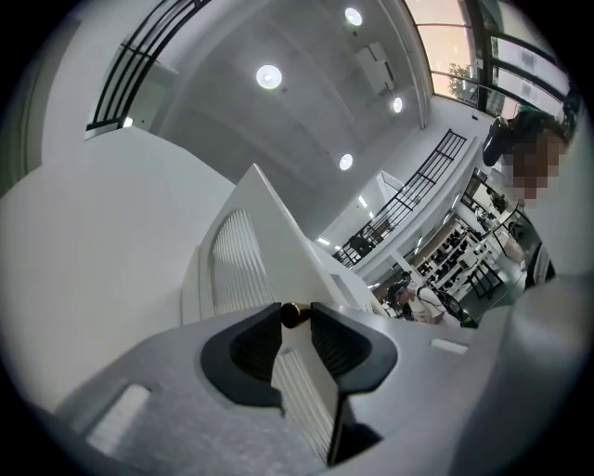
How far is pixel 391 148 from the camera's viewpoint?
14.628 ft

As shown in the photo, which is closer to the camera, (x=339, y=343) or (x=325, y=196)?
(x=339, y=343)

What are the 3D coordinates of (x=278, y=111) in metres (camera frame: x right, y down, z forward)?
(-0.458, -3.409, 3.055)

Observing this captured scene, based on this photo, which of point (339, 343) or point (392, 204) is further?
point (392, 204)

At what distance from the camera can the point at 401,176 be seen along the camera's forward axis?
434.5cm

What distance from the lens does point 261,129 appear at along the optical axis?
10.728ft

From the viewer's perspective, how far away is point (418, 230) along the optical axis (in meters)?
3.752

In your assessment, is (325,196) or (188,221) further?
(325,196)

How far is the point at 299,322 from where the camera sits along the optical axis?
0.328 ft

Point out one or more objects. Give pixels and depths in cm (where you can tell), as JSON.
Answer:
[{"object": "small brass knob", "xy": [292, 317], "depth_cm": 10.1}, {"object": "door panel", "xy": [237, 271]}]

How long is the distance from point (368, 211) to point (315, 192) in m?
2.632

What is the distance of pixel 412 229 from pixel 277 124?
16.387 feet

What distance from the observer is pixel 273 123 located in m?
3.241

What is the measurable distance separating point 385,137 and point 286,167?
159.21 inches

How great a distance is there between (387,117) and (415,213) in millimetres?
3609

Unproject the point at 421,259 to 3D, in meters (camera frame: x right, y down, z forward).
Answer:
(5.494, 1.026, 4.865)

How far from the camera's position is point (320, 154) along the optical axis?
4.213m

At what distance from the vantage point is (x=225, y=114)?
270.3 cm
